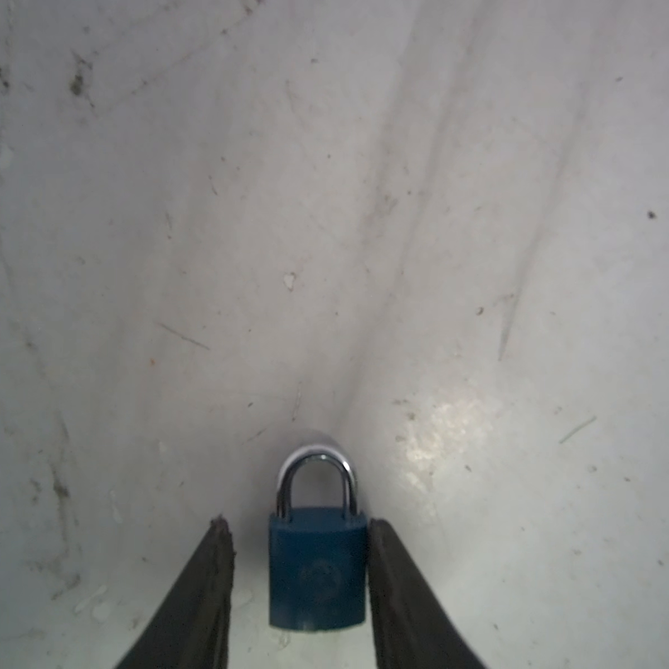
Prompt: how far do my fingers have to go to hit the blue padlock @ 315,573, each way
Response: 0.1 inches right, then 0.1 inches down, then 0.2 inches back

